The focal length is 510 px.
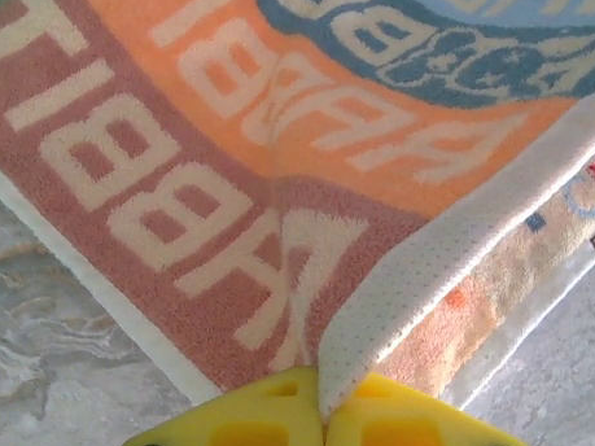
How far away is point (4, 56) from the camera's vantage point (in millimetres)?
201

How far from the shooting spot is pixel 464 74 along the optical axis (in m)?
0.180

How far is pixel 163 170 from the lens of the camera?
0.674ft

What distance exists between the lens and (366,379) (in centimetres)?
8.2

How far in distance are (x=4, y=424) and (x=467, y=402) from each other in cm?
19.0

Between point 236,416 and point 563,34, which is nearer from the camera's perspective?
point 236,416

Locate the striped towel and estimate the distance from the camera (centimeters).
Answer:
[219, 152], 21.1 centimeters

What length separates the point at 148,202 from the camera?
202mm

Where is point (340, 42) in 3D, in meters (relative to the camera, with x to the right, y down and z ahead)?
(0.019, -0.079, 0.219)

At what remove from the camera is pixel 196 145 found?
0.210 m

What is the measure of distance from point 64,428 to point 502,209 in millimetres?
184

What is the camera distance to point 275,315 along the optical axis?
19.3 centimetres

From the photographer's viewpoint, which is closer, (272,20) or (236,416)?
(236,416)

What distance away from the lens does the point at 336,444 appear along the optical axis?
2.57 inches

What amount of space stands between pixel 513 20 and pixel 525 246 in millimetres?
110

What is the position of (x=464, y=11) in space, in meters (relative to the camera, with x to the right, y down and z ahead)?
(0.076, -0.096, 0.224)

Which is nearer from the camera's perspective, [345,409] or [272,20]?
[345,409]

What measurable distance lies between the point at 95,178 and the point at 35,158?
0.023 meters
